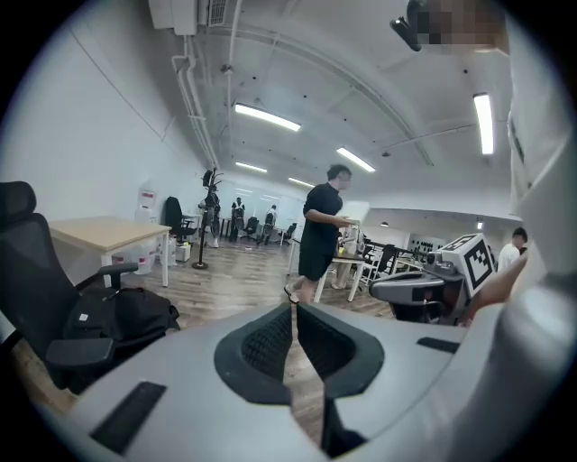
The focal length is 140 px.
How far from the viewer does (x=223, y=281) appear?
6.192 feet

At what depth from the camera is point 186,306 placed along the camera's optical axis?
44.79 inches

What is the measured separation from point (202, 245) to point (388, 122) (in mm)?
4491

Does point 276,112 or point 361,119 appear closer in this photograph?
point 361,119

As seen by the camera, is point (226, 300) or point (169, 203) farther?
point (169, 203)

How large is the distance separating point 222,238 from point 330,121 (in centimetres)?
486.8

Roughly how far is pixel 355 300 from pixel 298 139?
176.49 inches

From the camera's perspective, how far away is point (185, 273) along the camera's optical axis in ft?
5.729

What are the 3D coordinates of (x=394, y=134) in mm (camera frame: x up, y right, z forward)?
(2344, 2452, 2341)

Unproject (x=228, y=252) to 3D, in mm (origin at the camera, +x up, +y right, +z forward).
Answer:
(-482, -1612, 3325)

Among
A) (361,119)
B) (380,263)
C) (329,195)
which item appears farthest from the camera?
(380,263)

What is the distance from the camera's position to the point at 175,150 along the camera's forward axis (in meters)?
2.204

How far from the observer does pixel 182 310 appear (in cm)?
105.9

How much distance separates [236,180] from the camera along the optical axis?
5170mm

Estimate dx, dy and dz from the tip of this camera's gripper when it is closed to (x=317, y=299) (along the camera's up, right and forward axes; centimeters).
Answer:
(-90.3, 38.3, 174.6)

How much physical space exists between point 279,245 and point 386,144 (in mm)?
5068

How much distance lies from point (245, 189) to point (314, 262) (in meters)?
4.913

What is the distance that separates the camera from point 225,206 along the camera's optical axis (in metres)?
5.146

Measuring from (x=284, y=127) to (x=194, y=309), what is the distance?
4411 millimetres

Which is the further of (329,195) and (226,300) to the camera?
(226,300)

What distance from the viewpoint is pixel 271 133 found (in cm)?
365.4

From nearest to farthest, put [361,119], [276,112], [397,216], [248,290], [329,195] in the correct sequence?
[329,195] < [248,290] < [361,119] < [276,112] < [397,216]

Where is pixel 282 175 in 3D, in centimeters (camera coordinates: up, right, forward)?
(248.9, -35.5, 556.0)

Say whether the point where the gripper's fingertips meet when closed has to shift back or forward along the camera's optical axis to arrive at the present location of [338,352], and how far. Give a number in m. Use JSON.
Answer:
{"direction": "back", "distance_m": 0.049}

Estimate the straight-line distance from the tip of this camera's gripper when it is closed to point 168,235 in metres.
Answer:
1.857

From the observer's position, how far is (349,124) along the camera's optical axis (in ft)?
8.493

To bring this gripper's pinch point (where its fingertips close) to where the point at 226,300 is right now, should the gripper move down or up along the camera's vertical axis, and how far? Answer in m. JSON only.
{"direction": "down", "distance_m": 0.766}
